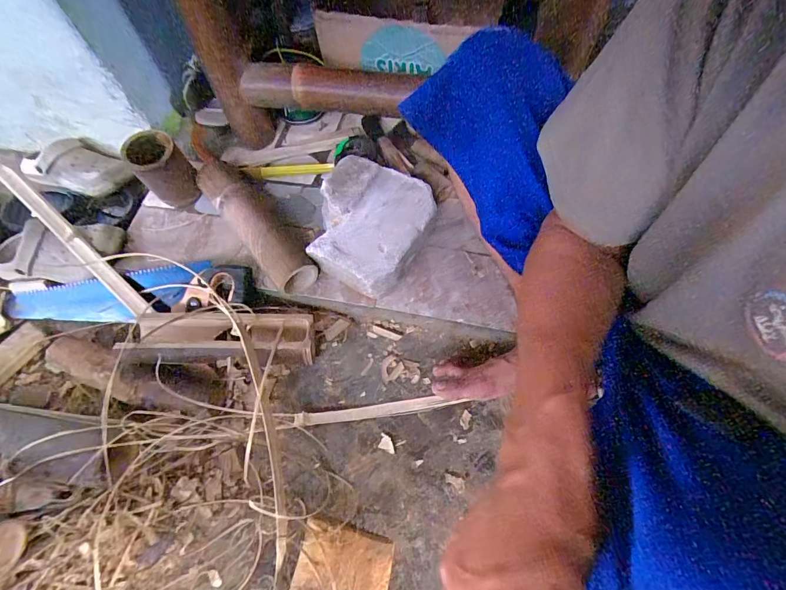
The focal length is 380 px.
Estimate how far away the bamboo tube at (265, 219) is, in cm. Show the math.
Endpoints: (206, 162), (306, 292)
Physical size ~ 28.9 cm
Size in pixels = sqrt((306 - 206)**2 + (292 - 162)**2) = 164 px
Distance = focal length * physical size / size in pixels = 380 * 28.9 / 164 = 67.0 cm
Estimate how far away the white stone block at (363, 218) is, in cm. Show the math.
Endpoints: (397, 171), (339, 280)
Physical size ~ 20.9 cm
Size in pixels = sqrt((397 - 339)**2 + (280 - 171)**2) = 123 px
Distance = focal length * physical size / size in pixels = 380 * 20.9 / 123 = 64.6 cm
